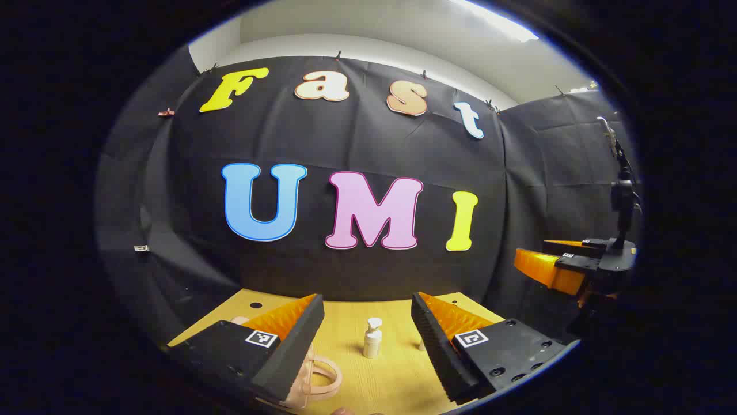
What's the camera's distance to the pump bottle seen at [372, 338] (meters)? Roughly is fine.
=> Approximately 0.36 meters.
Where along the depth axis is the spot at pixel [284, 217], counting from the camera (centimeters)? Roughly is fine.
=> Approximately 61 centimeters.
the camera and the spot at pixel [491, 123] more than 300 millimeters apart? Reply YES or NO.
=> YES.
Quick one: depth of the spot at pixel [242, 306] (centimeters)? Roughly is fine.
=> Approximately 55 centimeters.
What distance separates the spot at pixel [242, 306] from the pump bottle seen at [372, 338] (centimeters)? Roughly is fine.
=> Approximately 59 centimeters.
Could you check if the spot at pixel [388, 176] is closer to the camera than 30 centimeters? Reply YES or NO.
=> NO.
